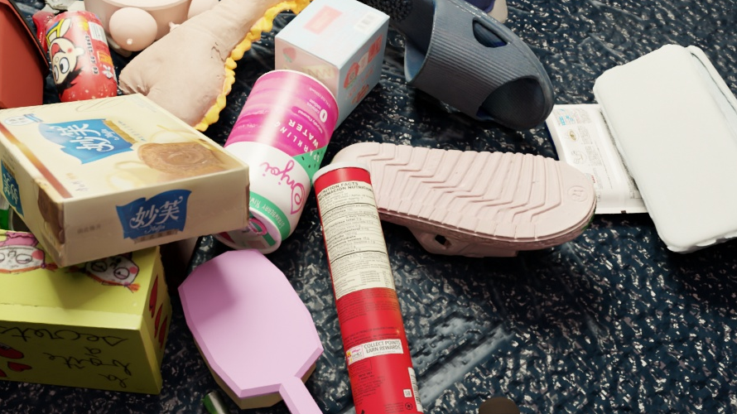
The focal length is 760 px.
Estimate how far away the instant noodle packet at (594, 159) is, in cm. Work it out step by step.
Edge pixels: (566, 104), (616, 213)
Physical size parallel to the image plane ≈ 11.7 cm
Size in the image = √((616 − 566)² + (213 − 104)²) = 120 px
Distance = focal length × physical size / size in the image = 760 × 11.7 / 120 = 74.1 cm
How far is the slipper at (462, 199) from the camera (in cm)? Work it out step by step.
Edge pixels: (331, 164), (592, 183)
Physical size parallel to the image plane ≈ 23.6 cm
Size in the image = √((592 − 331)² + (183 − 164)²) = 262 px
Distance = focal length × physical size / size in the image = 760 × 23.6 / 262 = 68.5 cm
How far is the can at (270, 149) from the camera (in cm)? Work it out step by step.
Edge pixels: (304, 73), (236, 249)
Physical size parallel to the image plane ≈ 17.4 cm
Size in the image = √((304 − 236)² + (249 − 73)²) = 189 px
Distance = focal length × physical size / size in the image = 760 × 17.4 / 189 = 70.0 cm
